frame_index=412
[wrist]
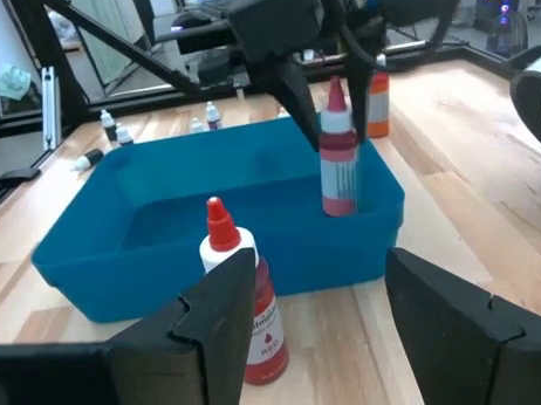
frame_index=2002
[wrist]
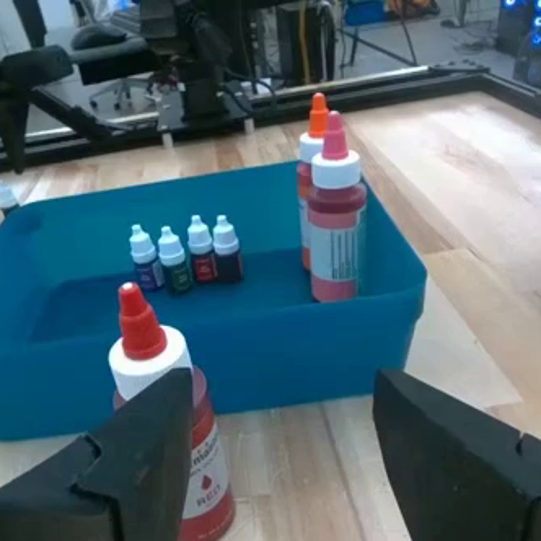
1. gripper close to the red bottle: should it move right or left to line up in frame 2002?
Right
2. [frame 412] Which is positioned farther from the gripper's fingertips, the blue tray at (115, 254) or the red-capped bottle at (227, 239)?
The blue tray
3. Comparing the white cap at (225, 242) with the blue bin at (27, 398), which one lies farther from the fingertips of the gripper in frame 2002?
The white cap
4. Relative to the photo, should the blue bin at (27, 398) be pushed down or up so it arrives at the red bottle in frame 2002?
Up
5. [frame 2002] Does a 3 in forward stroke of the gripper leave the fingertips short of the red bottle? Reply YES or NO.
YES
